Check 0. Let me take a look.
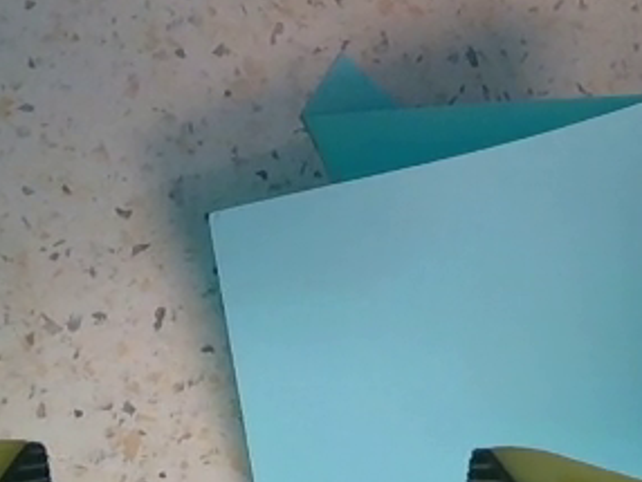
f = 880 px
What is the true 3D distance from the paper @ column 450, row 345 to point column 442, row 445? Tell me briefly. Roughly 2.3 cm.
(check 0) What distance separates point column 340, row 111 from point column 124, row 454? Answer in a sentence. The distance is about 8.3 cm.
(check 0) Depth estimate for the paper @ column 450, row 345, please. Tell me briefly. 18.0 cm.
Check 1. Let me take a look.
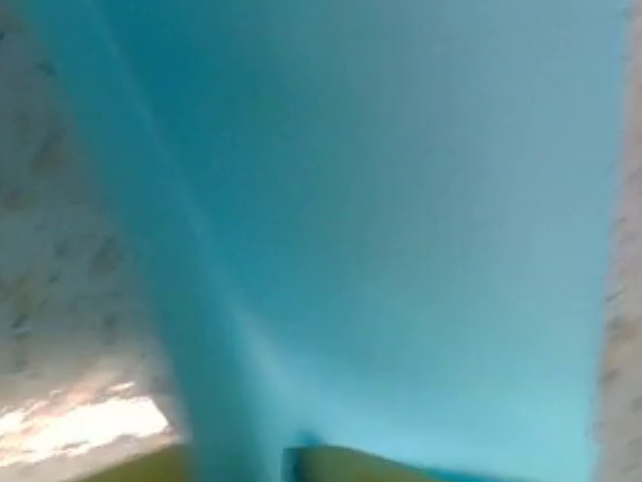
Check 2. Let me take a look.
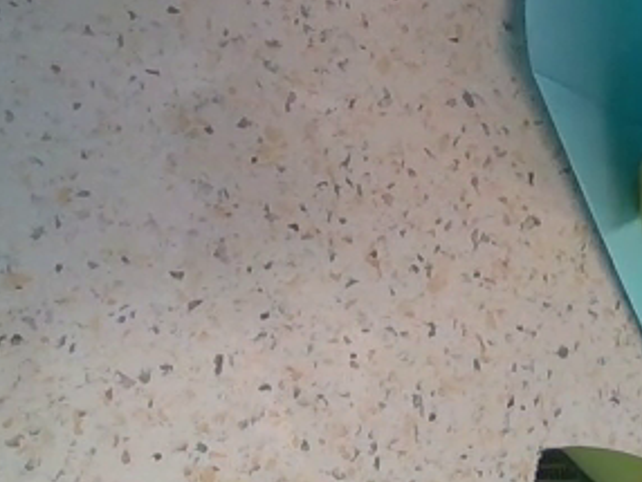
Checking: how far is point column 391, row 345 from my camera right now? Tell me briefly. Somewhere near 21.7 cm.
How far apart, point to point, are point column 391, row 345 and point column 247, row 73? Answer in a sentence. I get 7.5 cm.
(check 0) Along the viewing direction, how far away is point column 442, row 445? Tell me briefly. 18.9 cm from the camera.
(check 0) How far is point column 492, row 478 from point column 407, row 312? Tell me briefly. Best guess: 8.6 cm.
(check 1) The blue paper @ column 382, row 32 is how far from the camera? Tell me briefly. Roughly 12.3 cm from the viewpoint.
